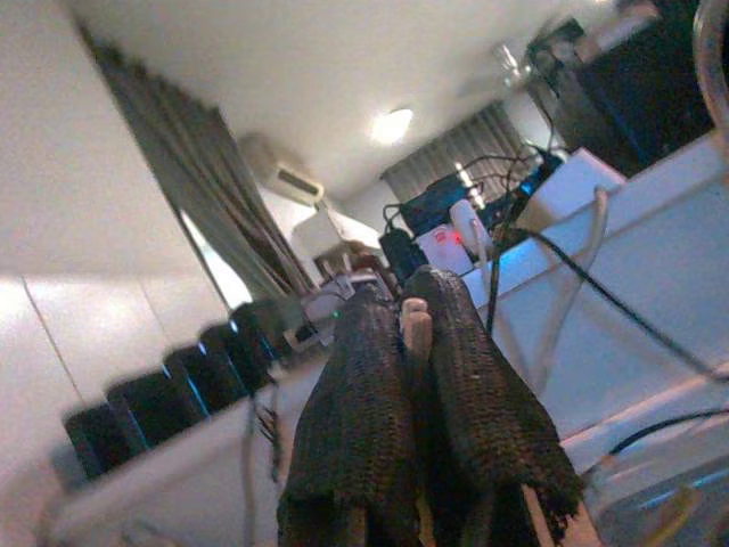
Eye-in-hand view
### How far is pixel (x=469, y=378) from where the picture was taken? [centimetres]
Close to 6.3 centimetres.

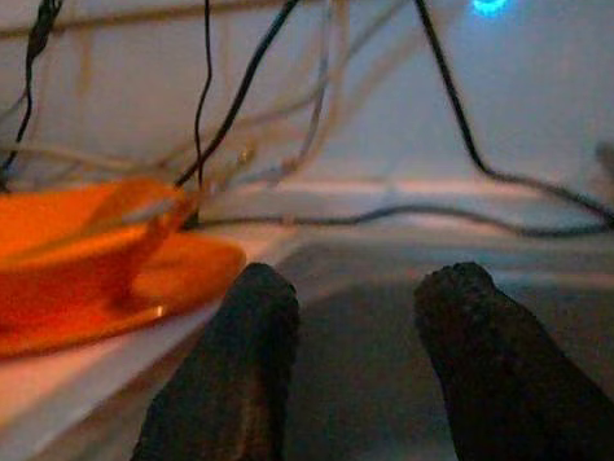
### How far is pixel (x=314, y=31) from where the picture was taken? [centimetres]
Close to 42.9 centimetres.

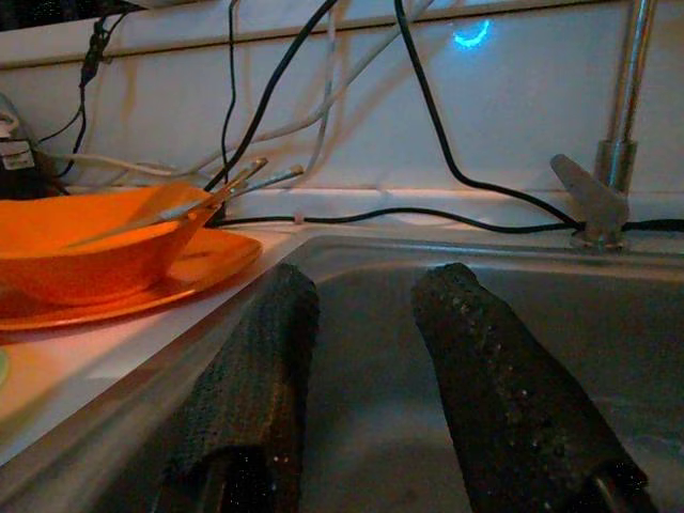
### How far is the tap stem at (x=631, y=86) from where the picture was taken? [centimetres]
Close to 31.2 centimetres.

